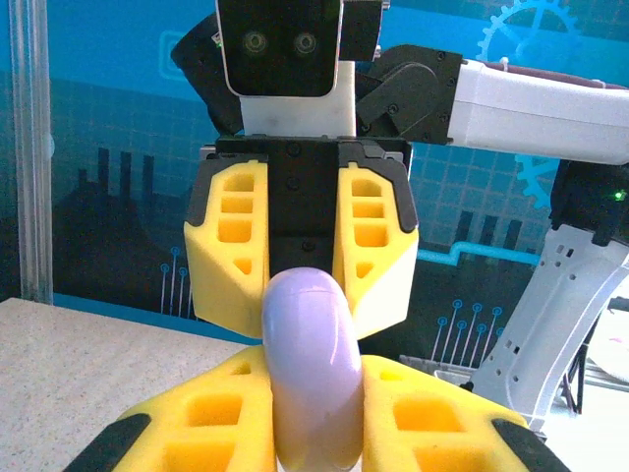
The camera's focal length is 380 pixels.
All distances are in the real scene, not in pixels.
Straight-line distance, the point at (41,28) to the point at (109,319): 51 centimetres.
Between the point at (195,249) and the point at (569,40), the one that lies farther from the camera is the point at (569,40).
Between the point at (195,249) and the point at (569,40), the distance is 72 centimetres.
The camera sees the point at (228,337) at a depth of 72 centimetres.
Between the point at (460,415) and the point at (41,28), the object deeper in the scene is the point at (41,28).
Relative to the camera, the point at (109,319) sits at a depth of 70 centimetres.
